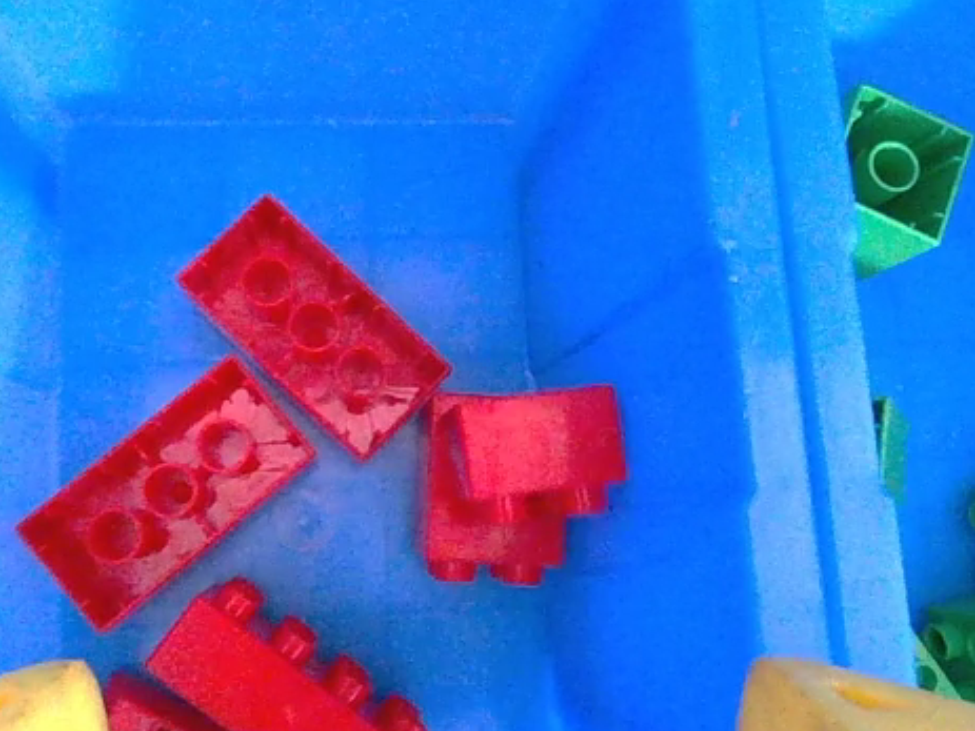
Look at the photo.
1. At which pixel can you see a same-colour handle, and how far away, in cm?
The camera can't see the same-colour handle from here.
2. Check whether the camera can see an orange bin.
No.
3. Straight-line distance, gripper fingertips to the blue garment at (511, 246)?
No blue garment in view, so I can't say.
